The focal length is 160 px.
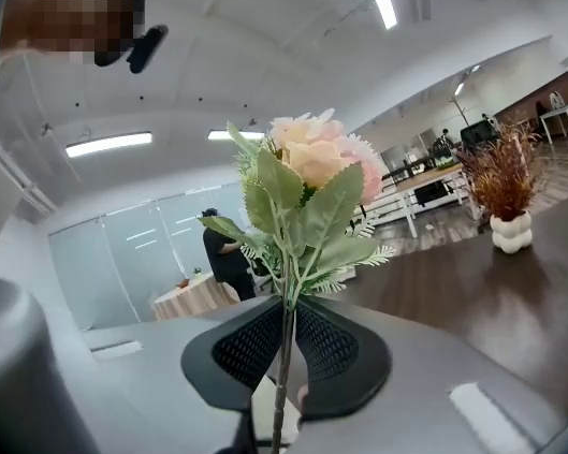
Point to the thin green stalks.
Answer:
(282, 364)

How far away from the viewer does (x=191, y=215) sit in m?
3.005

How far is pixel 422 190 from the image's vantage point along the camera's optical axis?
302.9 cm

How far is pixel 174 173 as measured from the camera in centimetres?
293.7

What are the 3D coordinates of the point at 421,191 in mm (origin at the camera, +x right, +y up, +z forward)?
(3239, 792, 3056)

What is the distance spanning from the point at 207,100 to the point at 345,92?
2.774 metres

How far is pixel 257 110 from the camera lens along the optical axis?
10.425 ft

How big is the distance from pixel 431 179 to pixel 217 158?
13.836 feet

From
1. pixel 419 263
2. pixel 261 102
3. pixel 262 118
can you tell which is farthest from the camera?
pixel 262 118

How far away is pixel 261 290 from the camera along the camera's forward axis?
116.00 inches

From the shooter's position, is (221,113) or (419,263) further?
(221,113)

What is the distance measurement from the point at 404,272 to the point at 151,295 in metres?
3.305

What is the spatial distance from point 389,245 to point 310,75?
12.282 ft

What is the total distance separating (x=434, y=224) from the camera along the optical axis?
1.866 meters

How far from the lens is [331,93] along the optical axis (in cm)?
281.8

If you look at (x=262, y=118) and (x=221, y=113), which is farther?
(x=262, y=118)

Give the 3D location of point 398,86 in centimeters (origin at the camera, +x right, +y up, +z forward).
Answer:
(209.6, 254.7, 194.7)

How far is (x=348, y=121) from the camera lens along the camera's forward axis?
2.857m
